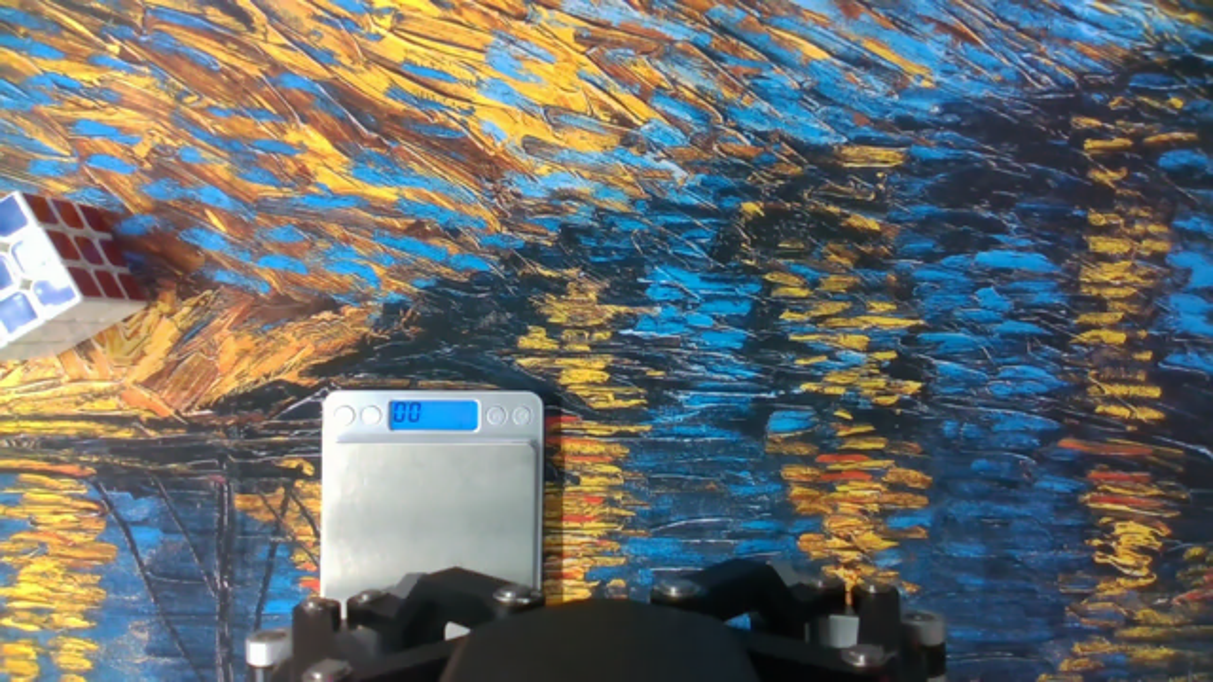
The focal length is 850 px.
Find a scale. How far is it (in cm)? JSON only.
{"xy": [431, 484], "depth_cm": 41.0}
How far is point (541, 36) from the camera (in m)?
0.424
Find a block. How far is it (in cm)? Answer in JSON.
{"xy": [72, 292], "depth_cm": 36.5}
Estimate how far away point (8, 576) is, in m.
0.418
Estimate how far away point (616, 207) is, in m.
0.425
